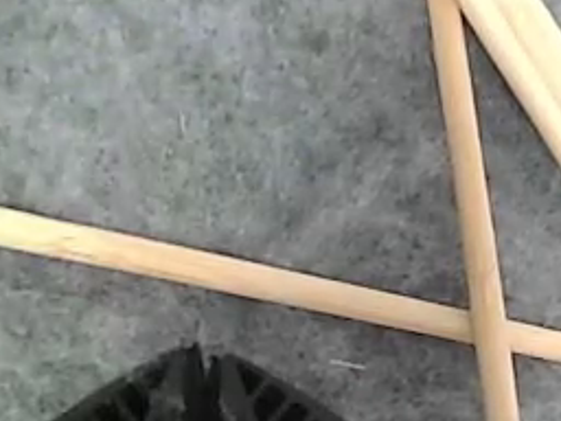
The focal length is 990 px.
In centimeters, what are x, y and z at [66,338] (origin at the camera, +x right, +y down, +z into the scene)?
(-3.2, 1.9, 14.7)

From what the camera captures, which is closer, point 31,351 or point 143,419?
point 143,419

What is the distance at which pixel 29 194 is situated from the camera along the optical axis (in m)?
0.150

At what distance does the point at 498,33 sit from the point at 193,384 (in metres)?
0.089

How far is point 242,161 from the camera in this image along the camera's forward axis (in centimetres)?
16.4

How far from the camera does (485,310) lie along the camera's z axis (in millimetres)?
173

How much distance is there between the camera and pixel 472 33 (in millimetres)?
187

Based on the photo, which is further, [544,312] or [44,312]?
[544,312]

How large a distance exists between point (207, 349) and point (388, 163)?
47 millimetres

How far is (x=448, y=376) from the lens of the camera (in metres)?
0.172

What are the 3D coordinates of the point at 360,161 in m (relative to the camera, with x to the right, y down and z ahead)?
(0.014, -0.009, 0.173)

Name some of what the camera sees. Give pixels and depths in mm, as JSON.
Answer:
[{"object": "single chopstick", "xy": [112, 253], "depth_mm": 151}]

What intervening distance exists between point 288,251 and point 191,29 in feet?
0.132

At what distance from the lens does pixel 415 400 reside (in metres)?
0.168

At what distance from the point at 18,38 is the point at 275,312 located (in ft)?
0.194

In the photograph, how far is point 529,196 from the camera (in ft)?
0.608

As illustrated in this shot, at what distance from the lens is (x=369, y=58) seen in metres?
0.177

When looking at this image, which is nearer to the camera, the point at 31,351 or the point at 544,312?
the point at 31,351
